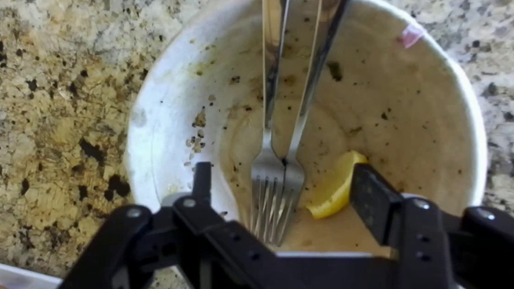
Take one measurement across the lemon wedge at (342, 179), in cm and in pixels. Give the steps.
Real span ≈ 5.6 cm
Opposite edges: (316, 218), (361, 154)
Span in the image = sqrt((361 - 316)^2 + (218 - 154)^2) = 78 px
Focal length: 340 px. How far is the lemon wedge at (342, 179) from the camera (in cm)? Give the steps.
Depth = focal length * real span / span in the image = 340 * 5.6 / 78 = 24.4 cm
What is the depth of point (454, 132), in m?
0.181
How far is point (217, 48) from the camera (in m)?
0.209
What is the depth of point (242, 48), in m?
0.217
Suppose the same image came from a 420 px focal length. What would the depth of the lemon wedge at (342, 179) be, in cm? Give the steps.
Depth = focal length * real span / span in the image = 420 * 5.6 / 78 = 30.2 cm
